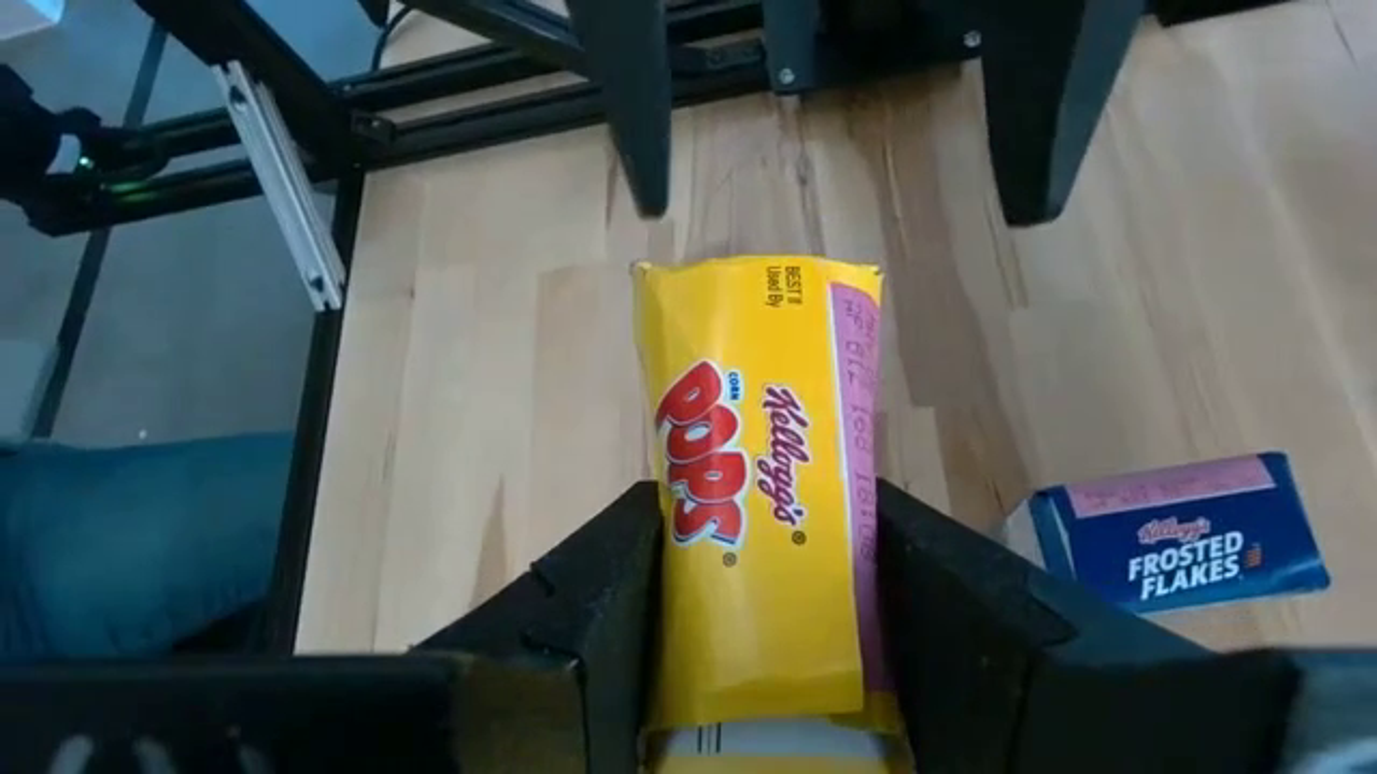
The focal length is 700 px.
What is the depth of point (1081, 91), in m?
0.111
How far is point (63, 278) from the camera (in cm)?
175.7
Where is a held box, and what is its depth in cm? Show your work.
Pixel: (758, 499)
Endpoints: (756, 256), (772, 716)
Size in the image = √((772 - 756)² + (716 - 256)²) = 460 px
True size ≈ 6.0 cm
Depth = focal length · true size / size in the image = 700 · 6.0 / 460 = 9.1 cm
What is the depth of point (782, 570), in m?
0.080
